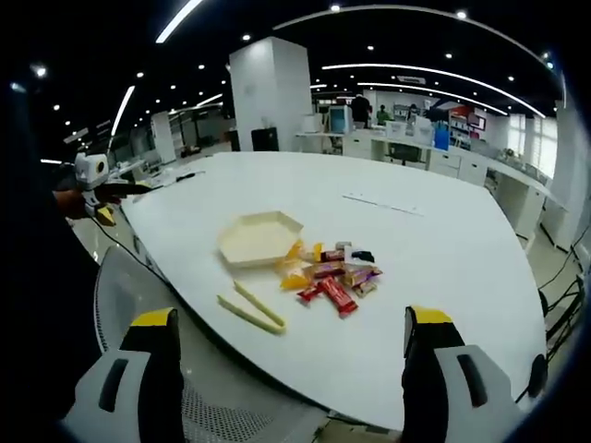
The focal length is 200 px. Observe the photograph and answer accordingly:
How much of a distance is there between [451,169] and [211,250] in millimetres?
2535

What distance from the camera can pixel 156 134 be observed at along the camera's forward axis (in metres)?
4.486

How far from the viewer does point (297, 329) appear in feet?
0.914

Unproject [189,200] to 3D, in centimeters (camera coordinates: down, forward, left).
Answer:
(-11.2, 79.8, 46.1)

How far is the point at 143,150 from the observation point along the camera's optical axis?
452.8cm

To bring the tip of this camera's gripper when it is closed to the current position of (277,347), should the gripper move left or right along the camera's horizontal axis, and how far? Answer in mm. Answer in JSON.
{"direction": "left", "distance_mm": 32}

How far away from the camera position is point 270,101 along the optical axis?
2642 mm

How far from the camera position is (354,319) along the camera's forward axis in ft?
0.923

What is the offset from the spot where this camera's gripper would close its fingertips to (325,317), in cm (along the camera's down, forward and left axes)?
(9.6, 16.6, -4.5)

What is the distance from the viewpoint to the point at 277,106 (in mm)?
2627

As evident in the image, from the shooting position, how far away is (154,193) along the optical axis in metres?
1.004

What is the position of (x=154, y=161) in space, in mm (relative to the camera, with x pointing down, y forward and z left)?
(-1957, 4708, 4208)

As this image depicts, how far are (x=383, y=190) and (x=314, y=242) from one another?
432 millimetres

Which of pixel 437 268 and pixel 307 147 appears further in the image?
pixel 307 147

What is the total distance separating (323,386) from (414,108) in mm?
6863

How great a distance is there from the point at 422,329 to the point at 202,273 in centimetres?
43.0

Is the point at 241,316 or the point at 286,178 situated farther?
the point at 286,178

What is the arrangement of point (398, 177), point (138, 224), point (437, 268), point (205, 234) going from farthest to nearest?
point (398, 177) → point (138, 224) → point (205, 234) → point (437, 268)

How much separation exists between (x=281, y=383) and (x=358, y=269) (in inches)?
9.92

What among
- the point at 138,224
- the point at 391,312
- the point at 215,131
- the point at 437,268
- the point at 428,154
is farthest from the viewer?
the point at 215,131

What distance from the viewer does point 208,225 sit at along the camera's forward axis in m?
0.583

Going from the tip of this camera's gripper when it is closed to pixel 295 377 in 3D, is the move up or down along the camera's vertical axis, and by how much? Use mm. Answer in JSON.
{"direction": "down", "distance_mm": 154}

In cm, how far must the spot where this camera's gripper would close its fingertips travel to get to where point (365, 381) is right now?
19.0

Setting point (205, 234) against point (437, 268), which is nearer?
point (437, 268)

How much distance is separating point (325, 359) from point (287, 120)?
10.724 ft

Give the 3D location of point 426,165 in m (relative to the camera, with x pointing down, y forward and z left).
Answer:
(-0.800, 2.071, -1.799)

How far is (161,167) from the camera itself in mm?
4908
